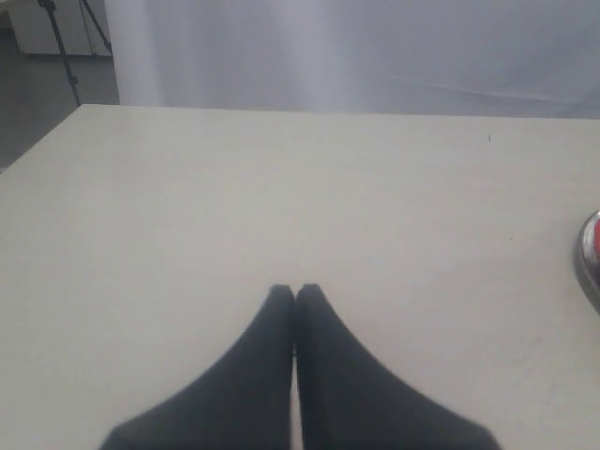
Which one is closer to the lens, point <91, 37> or point <457, 404>, in this image?
Closer: point <457, 404>
Distance from camera to point <37, 33> minus distance to point <220, 329>: what is it? In centimetres, please.
Point <37, 33> sits 272.0 cm further back.
Which object, point <169, 24> or point <232, 366>, has more distance to the camera?
Point <169, 24> is deeper.
what depth is point <19, 300> at
In centimetres, please.
Depth: 36.9 cm.
